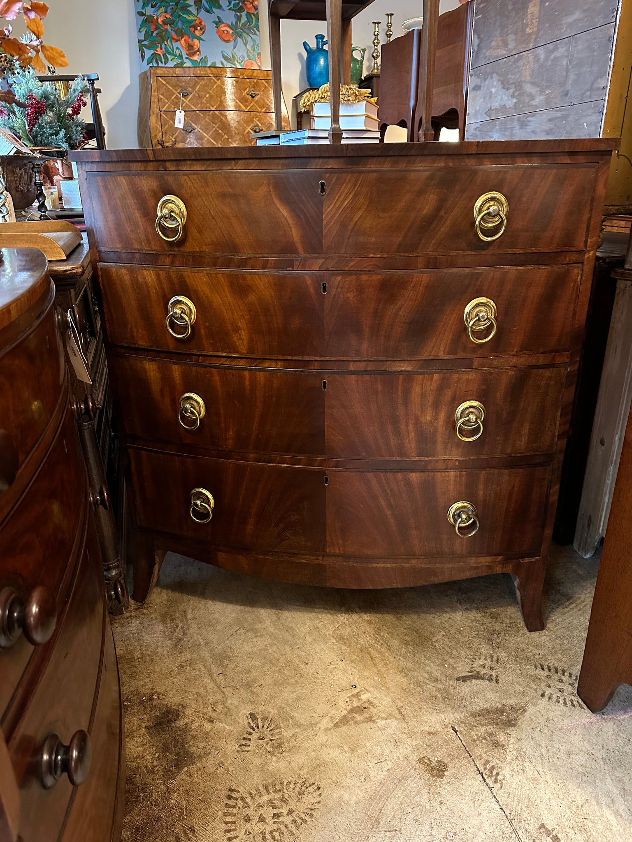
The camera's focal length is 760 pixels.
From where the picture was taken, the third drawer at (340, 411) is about 1.52 m away.
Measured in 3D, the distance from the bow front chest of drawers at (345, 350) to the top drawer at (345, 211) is 0.27 m.
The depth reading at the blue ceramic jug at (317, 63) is 3.95 m.
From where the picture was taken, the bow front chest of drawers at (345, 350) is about 1.48 m away.
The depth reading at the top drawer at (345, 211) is 1.39 m.
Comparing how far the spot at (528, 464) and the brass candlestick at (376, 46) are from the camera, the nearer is the spot at (528, 464).
